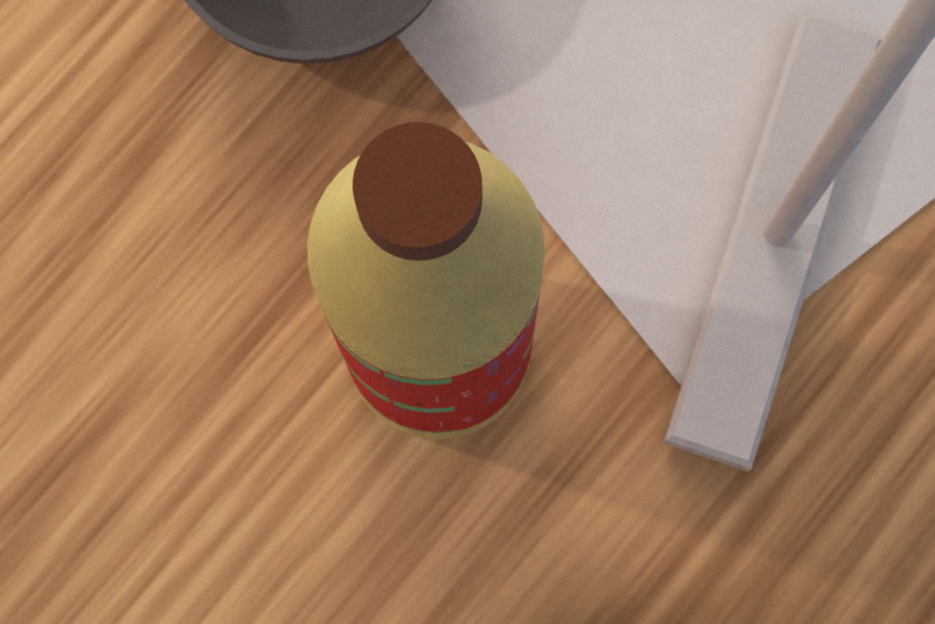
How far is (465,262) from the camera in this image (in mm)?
416

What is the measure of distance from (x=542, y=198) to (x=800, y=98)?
9.6 cm

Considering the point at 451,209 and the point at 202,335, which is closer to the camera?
the point at 451,209

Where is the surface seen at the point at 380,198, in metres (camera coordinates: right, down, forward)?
(-0.020, -0.026, 0.391)

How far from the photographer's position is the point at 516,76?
1.990ft

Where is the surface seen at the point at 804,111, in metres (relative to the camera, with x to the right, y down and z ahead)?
(0.117, -0.070, 0.590)

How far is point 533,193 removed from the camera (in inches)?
23.52

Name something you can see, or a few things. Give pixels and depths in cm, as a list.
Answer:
- bottle (429, 278): 41.5 cm

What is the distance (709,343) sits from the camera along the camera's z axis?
57.3 cm

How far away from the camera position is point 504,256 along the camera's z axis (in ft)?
1.408

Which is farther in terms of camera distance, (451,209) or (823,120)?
(823,120)

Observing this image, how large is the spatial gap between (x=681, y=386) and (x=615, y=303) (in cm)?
3.7

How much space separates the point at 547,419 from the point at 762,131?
0.127 metres

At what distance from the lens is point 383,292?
0.423 meters

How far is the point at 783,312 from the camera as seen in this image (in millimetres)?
575

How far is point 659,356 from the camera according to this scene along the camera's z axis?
585 mm

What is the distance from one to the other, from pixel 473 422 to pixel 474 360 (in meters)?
0.110
